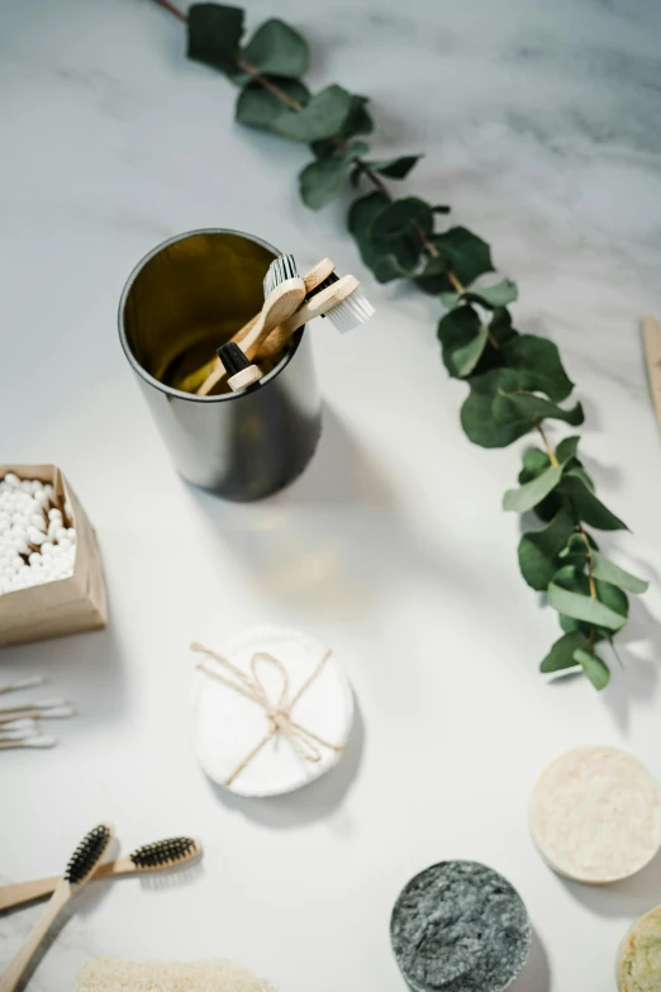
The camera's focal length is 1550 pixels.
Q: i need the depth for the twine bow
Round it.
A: Roughly 27 in
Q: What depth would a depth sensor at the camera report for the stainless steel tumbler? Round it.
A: Roughly 28 in
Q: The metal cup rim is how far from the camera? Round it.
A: Roughly 25 in
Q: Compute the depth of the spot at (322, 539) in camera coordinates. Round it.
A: Roughly 29 in
